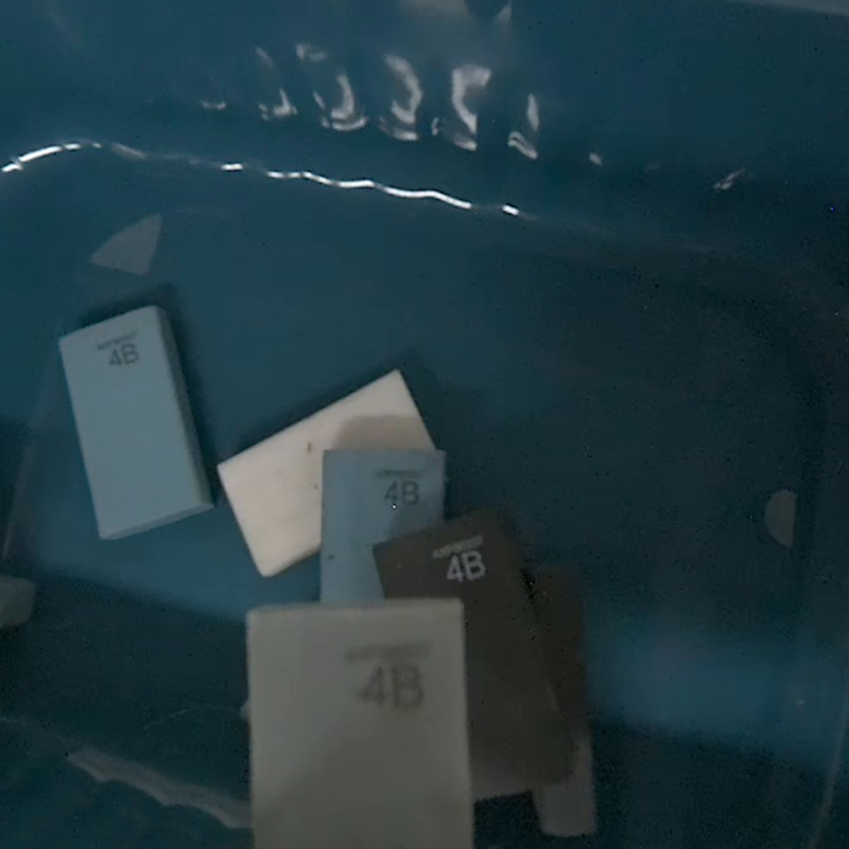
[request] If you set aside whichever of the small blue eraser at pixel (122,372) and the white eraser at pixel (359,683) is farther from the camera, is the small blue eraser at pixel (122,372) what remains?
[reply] No
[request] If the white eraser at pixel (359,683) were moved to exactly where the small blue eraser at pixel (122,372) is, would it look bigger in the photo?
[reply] No
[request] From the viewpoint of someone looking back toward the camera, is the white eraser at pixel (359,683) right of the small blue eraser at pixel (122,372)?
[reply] No
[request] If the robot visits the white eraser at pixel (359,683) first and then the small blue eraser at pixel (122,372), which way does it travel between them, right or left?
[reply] Left
